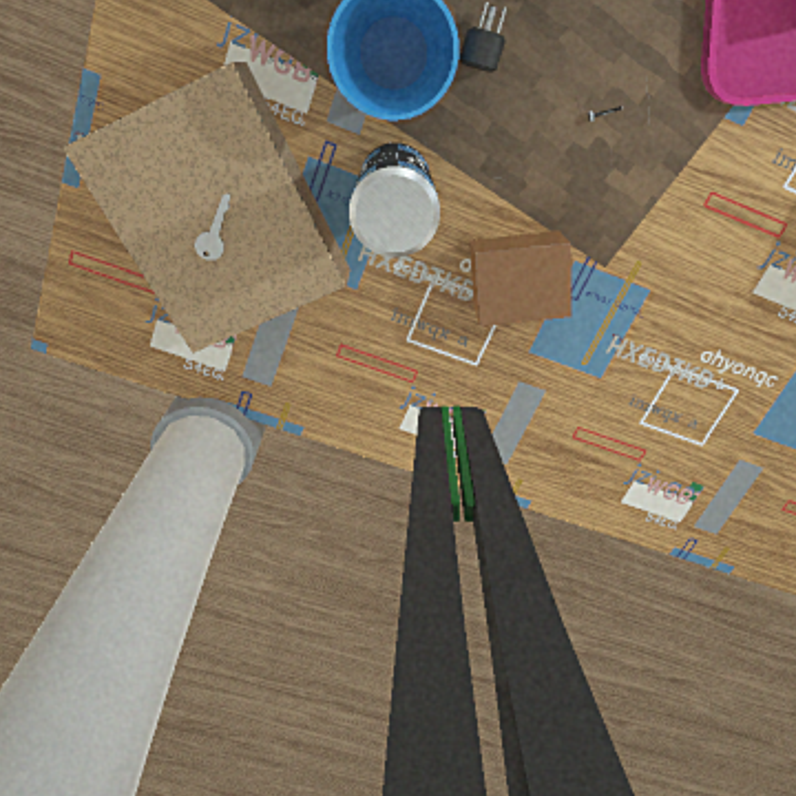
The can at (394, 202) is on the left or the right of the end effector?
Left for the can at (394, 202).
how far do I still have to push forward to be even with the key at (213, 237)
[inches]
About 13 inches, forward only.
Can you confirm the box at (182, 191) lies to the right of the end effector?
No.
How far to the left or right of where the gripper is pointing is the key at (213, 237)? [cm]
Maybe 15 centimeters to the left.
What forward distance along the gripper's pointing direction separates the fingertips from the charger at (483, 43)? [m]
Approx. 0.35 meters.
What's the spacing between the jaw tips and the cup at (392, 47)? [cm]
The cup at (392, 47) is 39 centimeters away.
